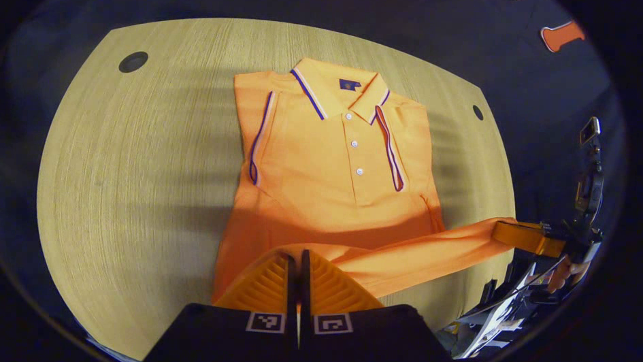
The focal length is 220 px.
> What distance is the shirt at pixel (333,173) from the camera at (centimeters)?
29.9 cm
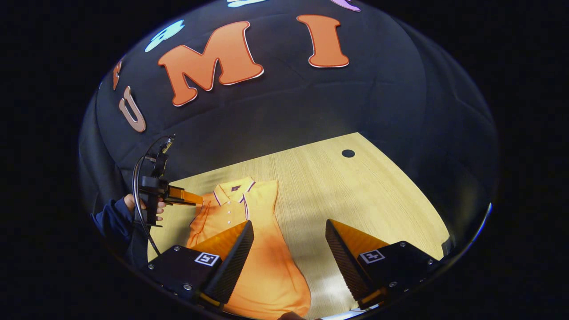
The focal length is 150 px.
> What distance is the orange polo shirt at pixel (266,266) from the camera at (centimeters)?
25.0 cm
